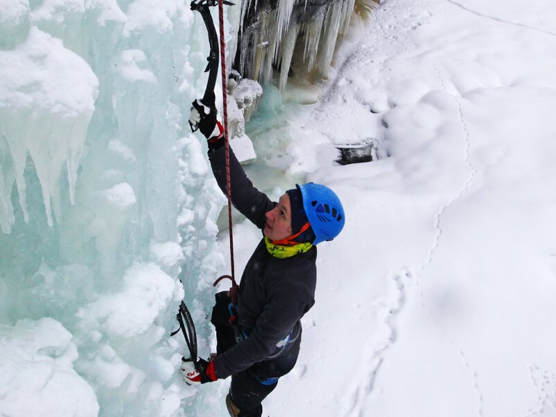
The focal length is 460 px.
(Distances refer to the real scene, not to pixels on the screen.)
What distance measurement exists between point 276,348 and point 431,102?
576 centimetres

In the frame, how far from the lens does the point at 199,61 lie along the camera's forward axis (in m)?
2.36

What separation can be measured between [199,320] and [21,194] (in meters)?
1.56

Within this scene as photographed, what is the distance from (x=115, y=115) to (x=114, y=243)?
45 centimetres

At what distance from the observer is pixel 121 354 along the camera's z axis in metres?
1.73

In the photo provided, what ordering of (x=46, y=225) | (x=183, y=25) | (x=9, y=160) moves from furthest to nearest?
(x=183, y=25)
(x=46, y=225)
(x=9, y=160)

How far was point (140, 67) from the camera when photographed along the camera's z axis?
164 cm

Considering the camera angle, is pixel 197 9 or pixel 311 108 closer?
pixel 197 9

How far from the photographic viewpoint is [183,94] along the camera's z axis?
2.13 meters

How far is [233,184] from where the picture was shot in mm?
2215

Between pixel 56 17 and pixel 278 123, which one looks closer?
pixel 56 17

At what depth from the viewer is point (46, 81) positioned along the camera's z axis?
46.3 inches

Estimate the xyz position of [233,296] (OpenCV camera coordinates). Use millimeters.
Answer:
(-229, 456, 2447)

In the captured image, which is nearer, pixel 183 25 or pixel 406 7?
pixel 183 25

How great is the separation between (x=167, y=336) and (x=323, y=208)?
964 mm

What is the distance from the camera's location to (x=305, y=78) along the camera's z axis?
7532mm

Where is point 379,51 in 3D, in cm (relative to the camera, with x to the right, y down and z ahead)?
(180, -280, 797)

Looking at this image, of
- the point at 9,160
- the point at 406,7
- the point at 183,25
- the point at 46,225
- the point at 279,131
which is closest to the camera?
the point at 9,160

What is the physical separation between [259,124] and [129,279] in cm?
504

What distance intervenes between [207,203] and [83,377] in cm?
140

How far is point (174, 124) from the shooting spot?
2.09 metres

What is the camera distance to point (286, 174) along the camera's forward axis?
5.89 meters

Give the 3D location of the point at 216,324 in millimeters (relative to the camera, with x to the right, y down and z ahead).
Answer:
(-342, 652, 2667)
